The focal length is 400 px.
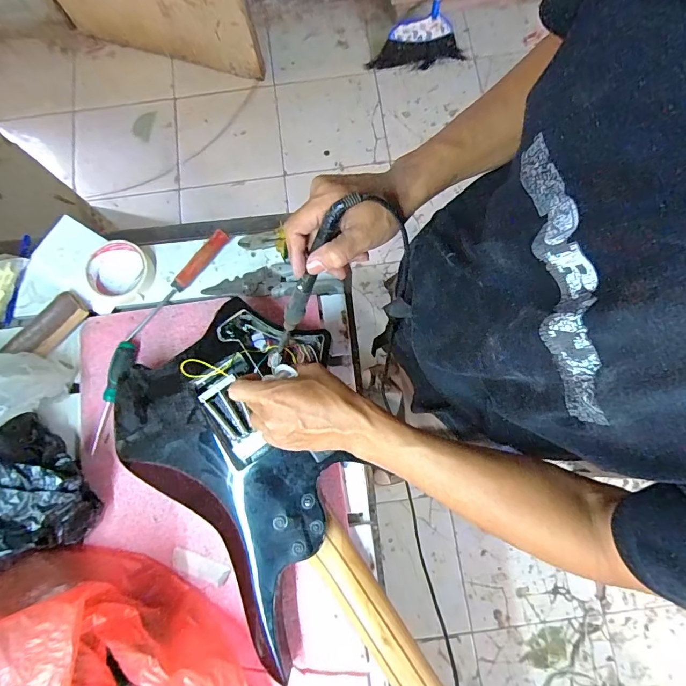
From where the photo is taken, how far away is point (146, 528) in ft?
1.624

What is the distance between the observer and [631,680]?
111.6 cm

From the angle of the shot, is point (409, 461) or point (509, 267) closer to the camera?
point (509, 267)

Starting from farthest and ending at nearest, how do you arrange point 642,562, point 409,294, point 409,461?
point 409,294
point 409,461
point 642,562

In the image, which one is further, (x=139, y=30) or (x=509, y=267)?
(x=139, y=30)

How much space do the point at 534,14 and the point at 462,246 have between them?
1790 mm

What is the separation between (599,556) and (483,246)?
0.810ft

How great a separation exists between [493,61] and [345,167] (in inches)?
28.74

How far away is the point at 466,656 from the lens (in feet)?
3.753

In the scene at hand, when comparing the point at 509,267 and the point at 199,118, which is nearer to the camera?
the point at 509,267

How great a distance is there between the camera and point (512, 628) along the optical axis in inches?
45.91

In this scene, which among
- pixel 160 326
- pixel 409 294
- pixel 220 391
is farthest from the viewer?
pixel 160 326

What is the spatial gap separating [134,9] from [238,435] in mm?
1524

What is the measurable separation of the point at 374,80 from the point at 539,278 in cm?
156.7

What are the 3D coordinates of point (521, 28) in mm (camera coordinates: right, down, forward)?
(689, -1216, 1529)

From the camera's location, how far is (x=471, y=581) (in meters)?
1.188

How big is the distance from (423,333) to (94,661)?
0.461 meters

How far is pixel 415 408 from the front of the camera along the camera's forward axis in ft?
1.748

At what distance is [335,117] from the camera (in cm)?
147.7

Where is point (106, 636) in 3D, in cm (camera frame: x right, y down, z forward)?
(-21.6, 26.7, 36.0)

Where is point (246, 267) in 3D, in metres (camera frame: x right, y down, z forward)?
(-0.139, -0.109, 0.572)

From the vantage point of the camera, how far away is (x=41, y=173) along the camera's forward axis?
3.735 feet

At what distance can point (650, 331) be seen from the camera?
0.176 metres
